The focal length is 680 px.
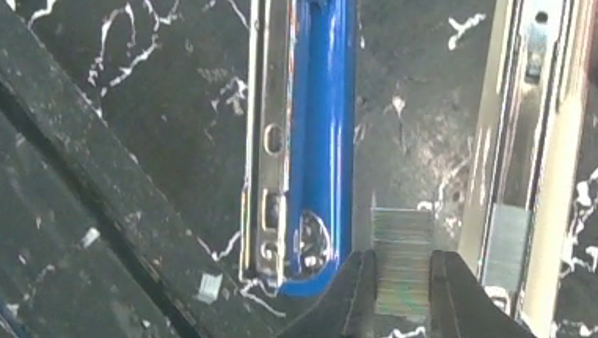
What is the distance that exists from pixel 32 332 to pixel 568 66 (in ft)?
0.832

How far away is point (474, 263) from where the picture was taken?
22.2 cm

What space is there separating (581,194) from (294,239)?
10.0 cm

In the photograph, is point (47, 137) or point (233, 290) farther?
point (47, 137)

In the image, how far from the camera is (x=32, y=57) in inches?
12.35

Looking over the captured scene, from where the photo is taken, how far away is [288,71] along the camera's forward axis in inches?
8.88

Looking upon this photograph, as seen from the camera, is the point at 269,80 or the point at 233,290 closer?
the point at 269,80

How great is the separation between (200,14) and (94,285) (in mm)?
125

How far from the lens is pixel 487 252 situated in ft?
0.675

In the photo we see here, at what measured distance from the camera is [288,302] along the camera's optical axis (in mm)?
269

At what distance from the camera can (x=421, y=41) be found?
232mm

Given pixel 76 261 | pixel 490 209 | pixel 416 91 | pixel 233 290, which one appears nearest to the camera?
pixel 490 209

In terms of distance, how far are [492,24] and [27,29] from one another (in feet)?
0.617

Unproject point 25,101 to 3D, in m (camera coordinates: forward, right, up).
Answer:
(0.319, -0.117, 0.030)

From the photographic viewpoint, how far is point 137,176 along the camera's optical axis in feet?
0.953

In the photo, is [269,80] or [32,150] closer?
[269,80]

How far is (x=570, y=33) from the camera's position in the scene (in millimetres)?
188

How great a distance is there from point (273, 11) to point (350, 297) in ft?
0.430

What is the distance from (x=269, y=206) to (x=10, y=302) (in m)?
0.151

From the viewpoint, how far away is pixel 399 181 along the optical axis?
0.797 feet

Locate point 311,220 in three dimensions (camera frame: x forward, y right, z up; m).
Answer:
(0.244, 0.005, -0.018)

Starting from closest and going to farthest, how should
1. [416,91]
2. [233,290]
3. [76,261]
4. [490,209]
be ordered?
[490,209] → [416,91] → [233,290] → [76,261]

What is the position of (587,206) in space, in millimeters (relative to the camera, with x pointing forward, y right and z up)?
(218, 98, -13)
